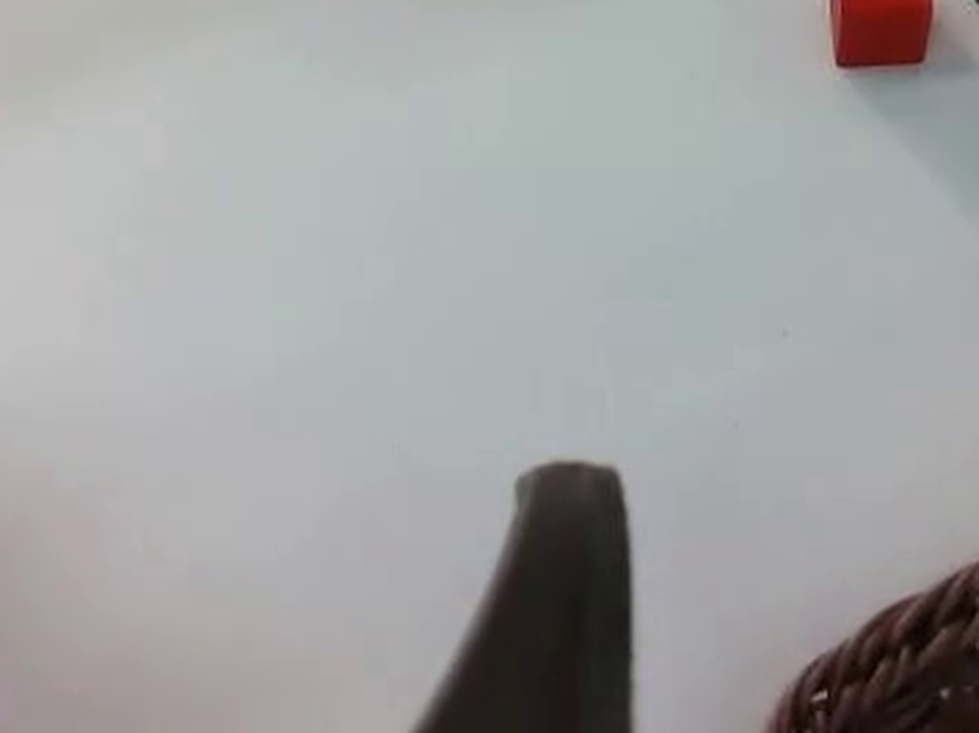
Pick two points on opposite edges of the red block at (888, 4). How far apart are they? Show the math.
Physical span ≈ 3.0 cm
Edge pixels: (831, 4), (930, 4)
Span in the image = 930 − 831 = 99 px
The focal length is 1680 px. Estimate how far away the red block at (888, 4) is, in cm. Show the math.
Distance from the camera = focal length × physical span ÷ span in the image = 1680 × 3.0 ÷ 99 = 50.9 cm
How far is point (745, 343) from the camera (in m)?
0.50
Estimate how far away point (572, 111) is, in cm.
55.4
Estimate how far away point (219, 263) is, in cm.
53.2
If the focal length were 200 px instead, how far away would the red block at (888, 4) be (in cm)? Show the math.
Distance from the camera = focal length × physical span ÷ span in the image = 200 × 3.0 ÷ 99 = 6.1 cm
